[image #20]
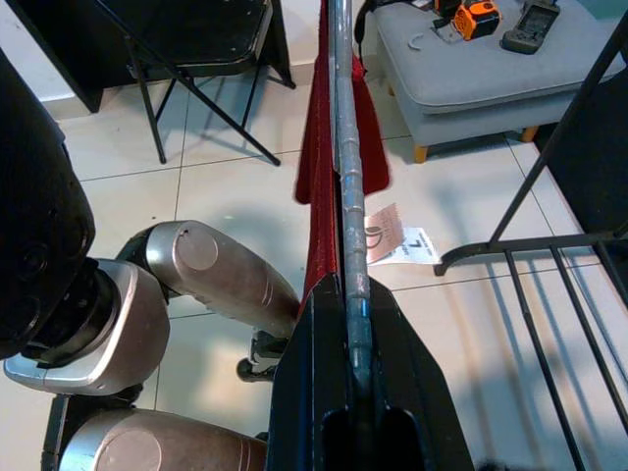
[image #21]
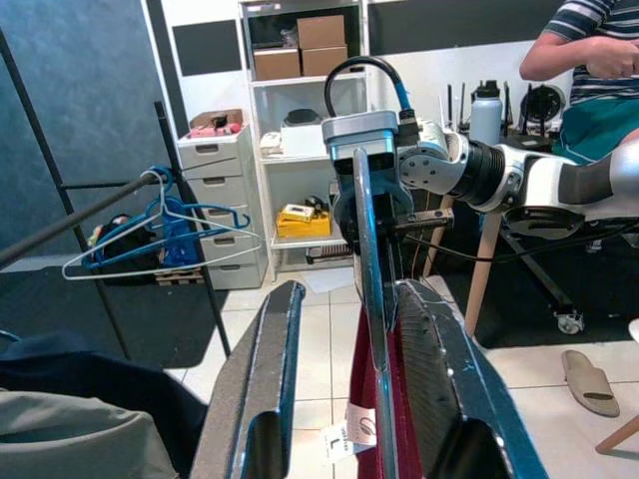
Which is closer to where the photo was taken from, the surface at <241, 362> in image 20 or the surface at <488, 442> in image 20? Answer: The closer one is the surface at <488, 442> in image 20.
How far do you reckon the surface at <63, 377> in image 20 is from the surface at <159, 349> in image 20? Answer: Roughly 0.079 m.
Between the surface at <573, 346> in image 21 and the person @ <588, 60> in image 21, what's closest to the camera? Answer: The person @ <588, 60> in image 21 is closest.
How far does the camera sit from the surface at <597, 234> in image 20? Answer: 1.005 m from the camera.
